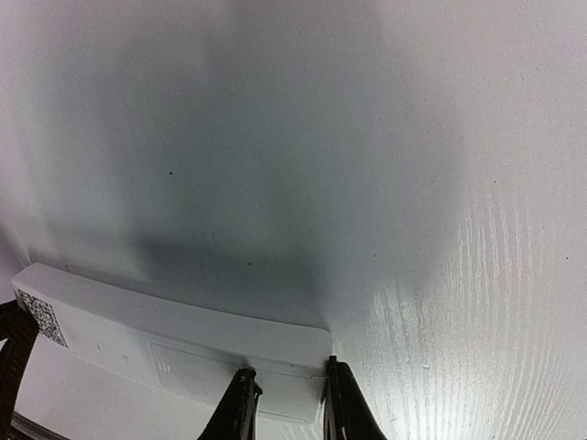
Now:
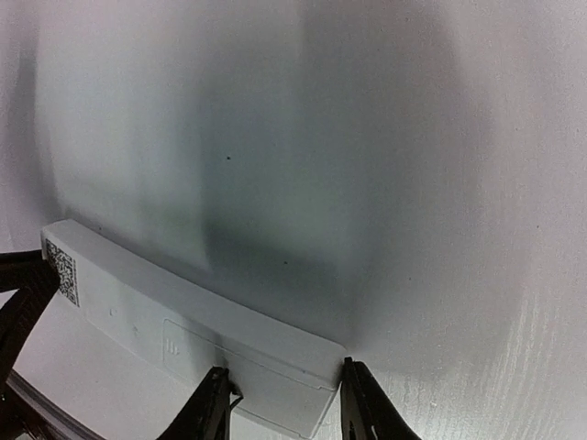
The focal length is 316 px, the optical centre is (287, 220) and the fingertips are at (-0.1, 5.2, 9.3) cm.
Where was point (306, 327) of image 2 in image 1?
[290, 320]
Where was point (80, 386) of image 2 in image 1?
[91, 416]
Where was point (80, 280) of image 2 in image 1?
[61, 323]
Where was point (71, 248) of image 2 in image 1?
[45, 294]
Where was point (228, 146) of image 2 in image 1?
[168, 161]
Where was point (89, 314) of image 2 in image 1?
[78, 352]
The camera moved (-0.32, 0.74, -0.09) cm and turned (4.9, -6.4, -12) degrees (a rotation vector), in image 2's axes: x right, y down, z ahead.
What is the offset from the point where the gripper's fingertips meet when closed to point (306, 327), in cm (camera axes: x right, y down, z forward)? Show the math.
Same point in image 1: (290, 320)
Lens distortion: small
Without the rotation = (290, 320) rotated by (-4.9, 6.4, 12) degrees = (301, 353)
Parallax in y = 353 - 327 = 26 px
Pixels from centre = 353 - 220 = 133 px
Depth = (focal length * move down - pixels from centre * move ahead) / parallax = (316 * 0.74 - 133 * (-0.09)) / 26 = (233.84 - (-11.97)) / 26 = 245.81 / 26 = 9.5 cm
Right of the camera = (x - centre x) * depth / focal length = (306 - 287) * 9.5 / 316 = 0.6 cm
Down from the camera = (y - centre y) * depth / focal length = (327 - 220) * 9.5 / 316 = 3.2 cm
From the fingertips = (right, down, depth) - fingertips = (0.6, 3.2, 9.5) - (-0.1, 5.2, 9.3) = (0.7, -2.0, 0.2) cm
Between the fingers? maybe
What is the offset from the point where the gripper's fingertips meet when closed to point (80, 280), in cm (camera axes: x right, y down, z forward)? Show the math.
Same point in image 1: (61, 323)
Lens distortion: noticeable, but triangulation still works here
Without the rotation = (61, 323) rotated by (-4.9, 6.4, 12) degrees = (88, 301)
Parallax in y = 301 - 280 = 21 px
Pixels from centre = 301 - 220 = 81 px
Depth = (focal length * move down - pixels from centre * move ahead) / parallax = (316 * 0.74 - 81 * (-0.09)) / 21 = (233.84 - (-7.29)) / 21 = 241.13 / 21 = 11.5 cm
Right of the camera ~ -9.0 cm
Down from the camera ~ 2.6 cm
From the fingertips = (right, down, depth) - fingertips = (-9.0, 2.6, 11.5) - (-0.1, 5.2, 9.3) = (-8.9, -2.6, 2.2) cm
Between the fingers? no
